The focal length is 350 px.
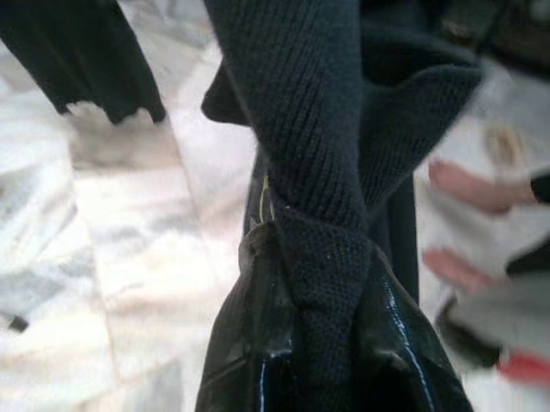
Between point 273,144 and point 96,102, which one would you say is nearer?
point 273,144

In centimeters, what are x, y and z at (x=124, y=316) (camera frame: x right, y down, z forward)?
(-36.7, 26.4, 83.8)

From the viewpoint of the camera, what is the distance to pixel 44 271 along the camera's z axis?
2.902 feet

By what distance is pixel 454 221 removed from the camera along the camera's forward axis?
964mm

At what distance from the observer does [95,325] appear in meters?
0.828

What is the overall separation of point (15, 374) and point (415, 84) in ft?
3.337

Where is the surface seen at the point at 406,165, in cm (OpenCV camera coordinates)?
(3.0, -1.0, 8.2)

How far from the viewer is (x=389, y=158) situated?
82mm

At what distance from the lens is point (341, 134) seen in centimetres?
6.1

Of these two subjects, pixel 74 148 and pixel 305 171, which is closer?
pixel 305 171

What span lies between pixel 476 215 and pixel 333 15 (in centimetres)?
106.7

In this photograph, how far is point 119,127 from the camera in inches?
42.54

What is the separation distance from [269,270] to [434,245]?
0.969 metres

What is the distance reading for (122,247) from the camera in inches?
35.90

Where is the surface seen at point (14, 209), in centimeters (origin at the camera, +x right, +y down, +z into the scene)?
(-72.2, 1.0, 95.9)

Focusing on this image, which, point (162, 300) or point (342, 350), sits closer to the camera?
point (342, 350)

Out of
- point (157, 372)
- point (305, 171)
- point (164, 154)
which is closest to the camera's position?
point (305, 171)

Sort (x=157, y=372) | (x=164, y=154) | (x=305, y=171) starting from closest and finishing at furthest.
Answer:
(x=305, y=171) → (x=157, y=372) → (x=164, y=154)

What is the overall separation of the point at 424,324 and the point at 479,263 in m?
1.006

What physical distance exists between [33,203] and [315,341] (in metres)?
1.133

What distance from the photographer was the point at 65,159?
3.376 feet

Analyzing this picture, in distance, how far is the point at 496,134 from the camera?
109.6cm

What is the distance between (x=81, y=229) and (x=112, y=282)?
181 millimetres
